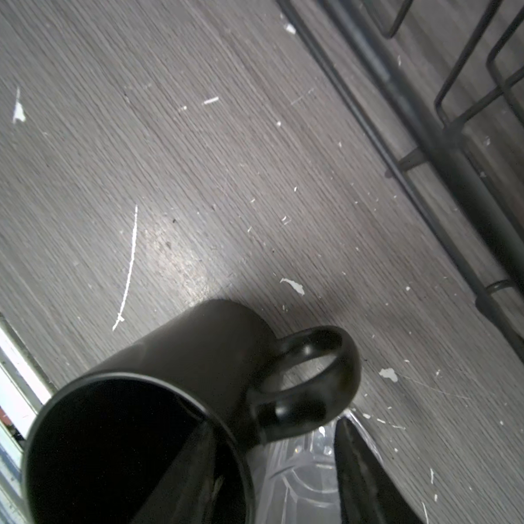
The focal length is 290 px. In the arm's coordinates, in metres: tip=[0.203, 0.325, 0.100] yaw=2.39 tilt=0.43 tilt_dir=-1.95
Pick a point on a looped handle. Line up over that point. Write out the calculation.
Looped handle: pixel (291, 411)
Going straight down, the gripper lands at: (275, 422)
Gap right in the image ≈ 0.005 m
Gap up in the image ≈ 0.003 m
Image right, in the arm's axes = (cos(yaw), sin(yaw)) = (cos(2.39), sin(2.39)) = (-0.731, 0.683)
Image up, in the arm's axes = (-sin(yaw), cos(yaw)) = (-0.683, -0.731)
Move = gap right · image right + gap up · image up = 0.005 · (-0.731, 0.683) + 0.003 · (-0.683, -0.731) = (-0.006, 0.001) m
New position = tip + move = (0.203, 0.325) + (-0.006, 0.001) = (0.197, 0.326) m
Length of the move = √((-0.006)² + 0.001²) = 0.006 m
Already lined up (within 0.02 m)? 0.006 < 0.02, so yes
